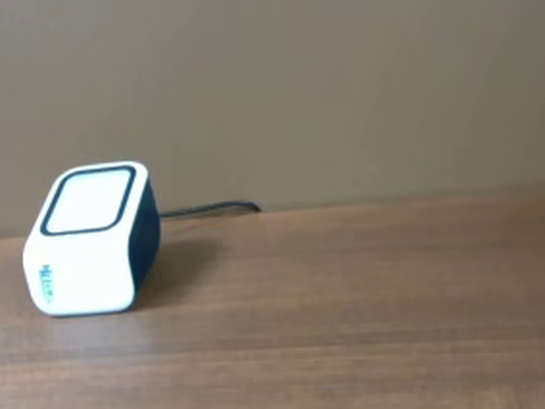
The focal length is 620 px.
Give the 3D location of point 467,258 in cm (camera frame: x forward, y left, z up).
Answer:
(49.5, -15.9, -4.4)

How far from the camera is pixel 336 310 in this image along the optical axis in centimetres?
45.9

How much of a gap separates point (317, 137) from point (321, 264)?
14.3cm

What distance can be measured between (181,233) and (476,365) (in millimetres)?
343

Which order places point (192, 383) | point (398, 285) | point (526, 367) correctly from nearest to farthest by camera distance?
point (526, 367), point (192, 383), point (398, 285)

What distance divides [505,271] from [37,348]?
0.365 metres

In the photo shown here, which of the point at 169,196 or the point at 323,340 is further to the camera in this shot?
the point at 169,196

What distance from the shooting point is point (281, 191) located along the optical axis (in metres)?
0.641

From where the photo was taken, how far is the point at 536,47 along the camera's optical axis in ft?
1.798

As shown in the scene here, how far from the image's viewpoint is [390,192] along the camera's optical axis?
2.052 ft

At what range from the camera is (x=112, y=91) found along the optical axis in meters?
0.620

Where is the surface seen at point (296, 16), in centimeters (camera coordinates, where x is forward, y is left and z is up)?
(56.6, -2.3, 16.8)

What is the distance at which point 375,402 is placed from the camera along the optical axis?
36.3 centimetres

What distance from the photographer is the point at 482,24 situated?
54.6cm

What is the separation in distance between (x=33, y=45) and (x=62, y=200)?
0.168m

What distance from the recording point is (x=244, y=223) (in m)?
0.630

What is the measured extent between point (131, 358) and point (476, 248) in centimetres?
28.7

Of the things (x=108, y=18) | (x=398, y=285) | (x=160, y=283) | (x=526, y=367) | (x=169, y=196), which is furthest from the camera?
(x=169, y=196)

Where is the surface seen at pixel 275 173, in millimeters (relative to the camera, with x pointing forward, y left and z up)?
(634, -4, 30)

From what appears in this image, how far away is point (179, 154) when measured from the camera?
63.9cm

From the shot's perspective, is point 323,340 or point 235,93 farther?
point 235,93

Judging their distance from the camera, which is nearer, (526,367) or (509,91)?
(526,367)

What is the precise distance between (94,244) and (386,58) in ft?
0.994
